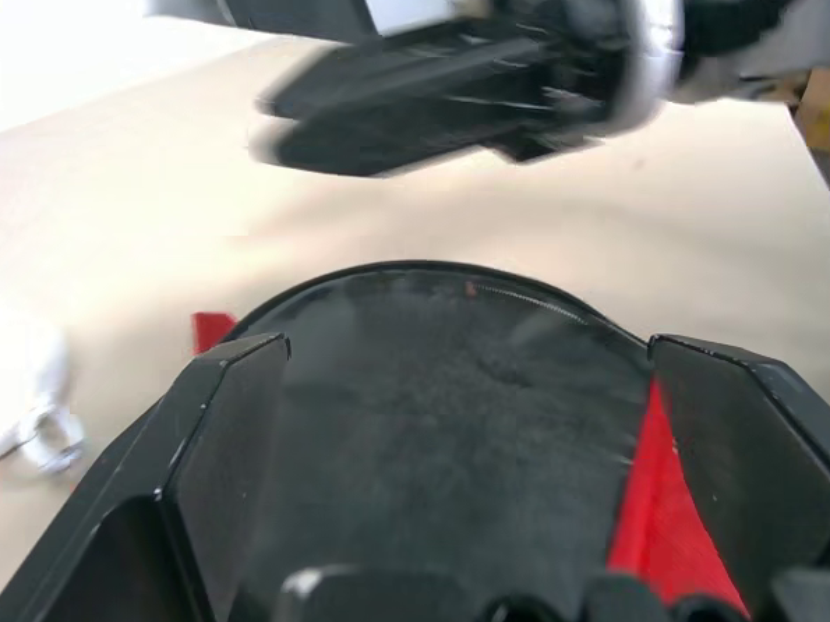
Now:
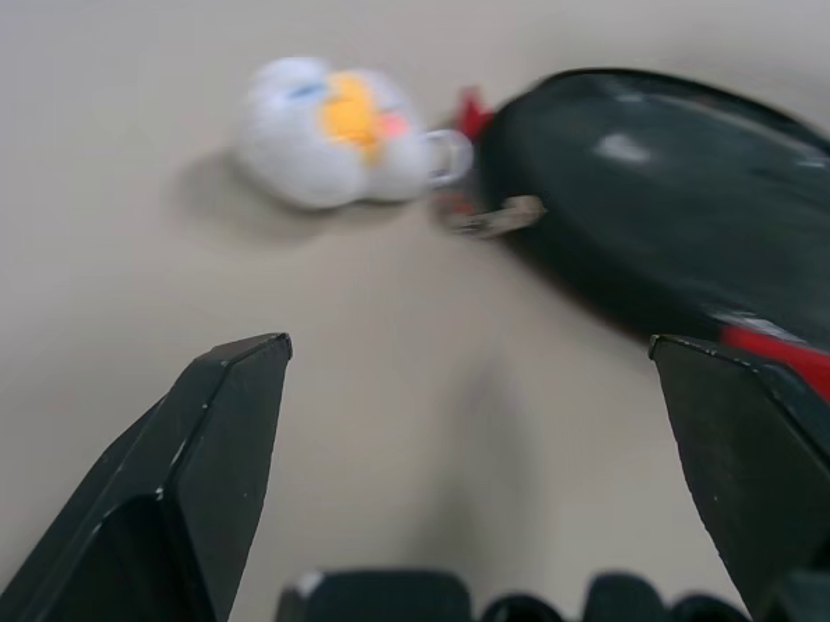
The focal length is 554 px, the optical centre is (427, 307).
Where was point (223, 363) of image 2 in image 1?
on the gripper
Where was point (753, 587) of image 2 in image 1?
on the gripper
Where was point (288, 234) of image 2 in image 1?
hidden
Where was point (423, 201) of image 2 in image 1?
hidden
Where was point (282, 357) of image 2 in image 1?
on the gripper
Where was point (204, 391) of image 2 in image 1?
on the gripper
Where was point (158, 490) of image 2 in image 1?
on the gripper
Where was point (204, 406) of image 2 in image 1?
on the gripper
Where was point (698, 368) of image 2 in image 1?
on the gripper
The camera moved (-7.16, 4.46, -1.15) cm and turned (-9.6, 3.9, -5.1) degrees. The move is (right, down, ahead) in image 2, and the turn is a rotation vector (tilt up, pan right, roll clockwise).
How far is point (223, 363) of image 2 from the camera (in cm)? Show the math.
Match in image 1: it moves with the camera, so can't triangulate
Estimated depth ≈ 7.7 cm
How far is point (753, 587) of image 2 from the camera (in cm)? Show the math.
Match in image 1: it moves with the camera, so can't triangulate
Estimated depth ≈ 7.0 cm
